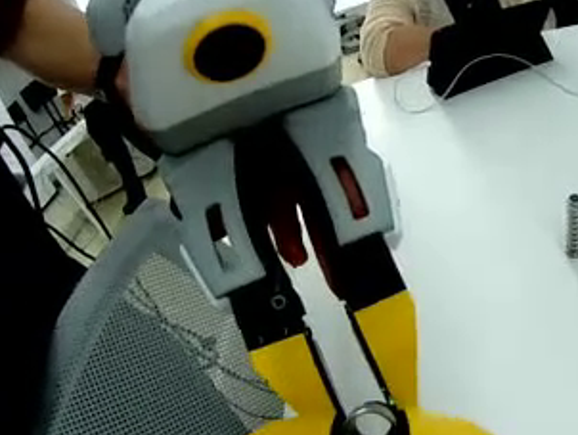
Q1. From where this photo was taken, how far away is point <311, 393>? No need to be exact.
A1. 12 centimetres

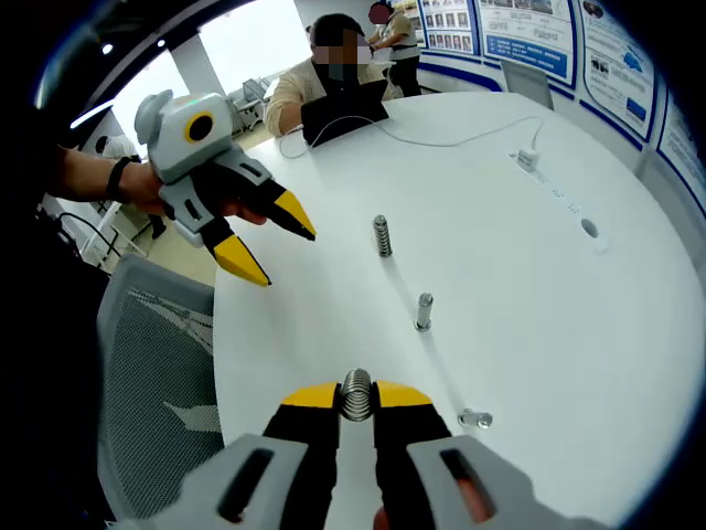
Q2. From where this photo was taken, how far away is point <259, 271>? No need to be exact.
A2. 16 centimetres

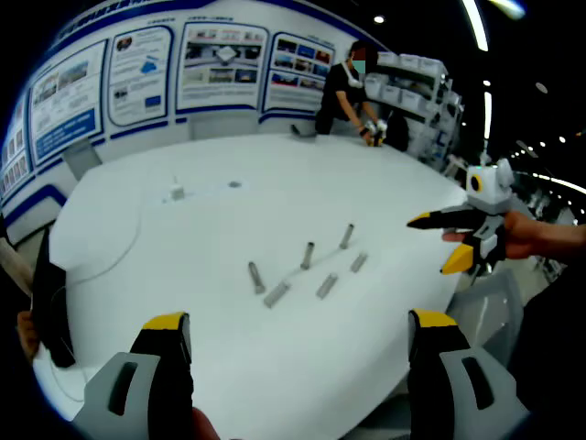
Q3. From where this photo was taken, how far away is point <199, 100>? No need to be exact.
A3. 154 centimetres

